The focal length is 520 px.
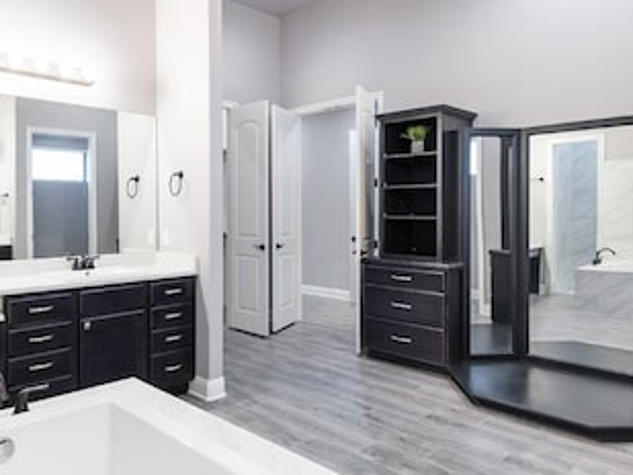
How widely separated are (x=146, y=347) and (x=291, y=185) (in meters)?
2.65

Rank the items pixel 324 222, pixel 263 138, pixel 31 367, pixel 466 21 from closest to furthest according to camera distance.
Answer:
1. pixel 31 367
2. pixel 466 21
3. pixel 263 138
4. pixel 324 222

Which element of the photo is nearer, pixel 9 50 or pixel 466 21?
pixel 9 50

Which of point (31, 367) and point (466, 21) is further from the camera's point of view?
point (466, 21)

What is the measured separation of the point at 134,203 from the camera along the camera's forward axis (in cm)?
376

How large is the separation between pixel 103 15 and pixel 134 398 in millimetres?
2754

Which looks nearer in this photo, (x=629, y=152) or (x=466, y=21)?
(x=629, y=152)

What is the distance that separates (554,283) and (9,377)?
359cm

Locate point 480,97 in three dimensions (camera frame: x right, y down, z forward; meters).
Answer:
(1.39, -1.20, 4.30)

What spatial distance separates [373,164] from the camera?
4565mm

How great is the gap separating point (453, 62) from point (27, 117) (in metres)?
3.37

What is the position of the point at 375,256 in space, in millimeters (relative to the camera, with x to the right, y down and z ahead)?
(508, 147, 4393)

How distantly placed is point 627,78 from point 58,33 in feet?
12.7

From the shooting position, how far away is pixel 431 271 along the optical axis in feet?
13.2

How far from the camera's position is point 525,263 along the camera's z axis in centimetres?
390

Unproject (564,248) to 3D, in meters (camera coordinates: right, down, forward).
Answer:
(1.82, 0.07, 3.78)

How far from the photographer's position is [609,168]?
3.59 metres

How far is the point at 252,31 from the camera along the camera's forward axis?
5731 mm

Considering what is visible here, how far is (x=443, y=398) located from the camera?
3.52 meters

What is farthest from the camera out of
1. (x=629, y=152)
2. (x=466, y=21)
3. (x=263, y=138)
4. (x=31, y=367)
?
(x=263, y=138)

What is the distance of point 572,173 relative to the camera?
3737mm

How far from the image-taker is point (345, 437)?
2.94m

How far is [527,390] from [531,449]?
27.8 inches
